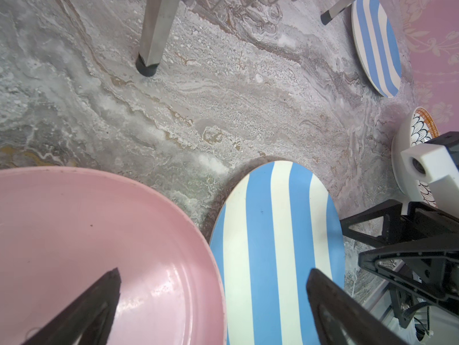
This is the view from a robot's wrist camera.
For alignment with the pink plate near (38, 229), the direction of travel is left.
For alignment with the striped plate near (277, 230), the direction of travel is right.
To line the gripper up with the pink plate near (38, 229) in its own frame, it must move 1.4 centimeters up.
Moving straight along its axis, the tool tip reaches the level of the striped plate near (277, 230) after 9.5 centimeters.
